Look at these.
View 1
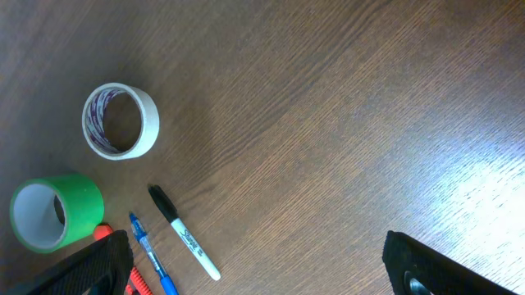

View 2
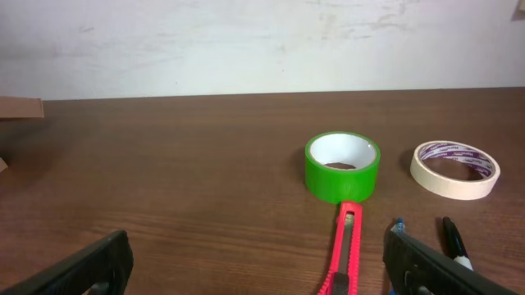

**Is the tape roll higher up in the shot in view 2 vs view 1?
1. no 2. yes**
1

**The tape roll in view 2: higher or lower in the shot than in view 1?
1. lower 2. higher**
1

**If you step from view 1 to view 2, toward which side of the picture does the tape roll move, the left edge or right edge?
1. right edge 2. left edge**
1

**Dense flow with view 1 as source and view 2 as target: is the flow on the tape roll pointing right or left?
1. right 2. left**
1

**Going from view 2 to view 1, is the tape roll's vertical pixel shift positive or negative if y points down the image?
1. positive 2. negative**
2

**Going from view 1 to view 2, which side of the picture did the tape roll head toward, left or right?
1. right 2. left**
1

